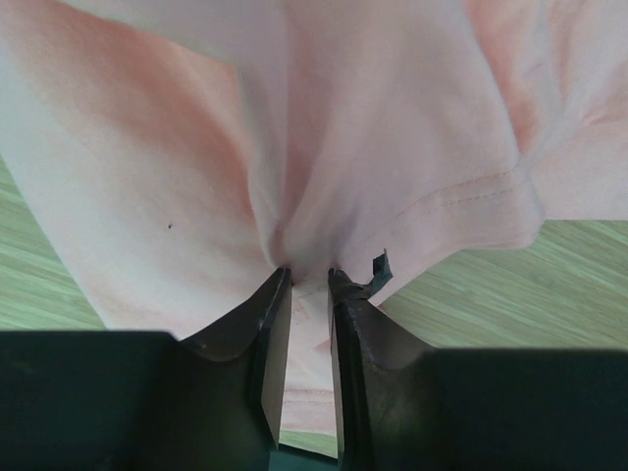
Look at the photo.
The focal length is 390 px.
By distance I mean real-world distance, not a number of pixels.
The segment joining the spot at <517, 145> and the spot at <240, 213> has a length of 11 centimetres.
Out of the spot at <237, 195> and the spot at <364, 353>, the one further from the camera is the spot at <237, 195>.
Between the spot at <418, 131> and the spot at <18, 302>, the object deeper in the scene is the spot at <18, 302>.
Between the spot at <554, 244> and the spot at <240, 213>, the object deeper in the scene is the spot at <554, 244>.
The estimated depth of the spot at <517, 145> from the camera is 14 centimetres.
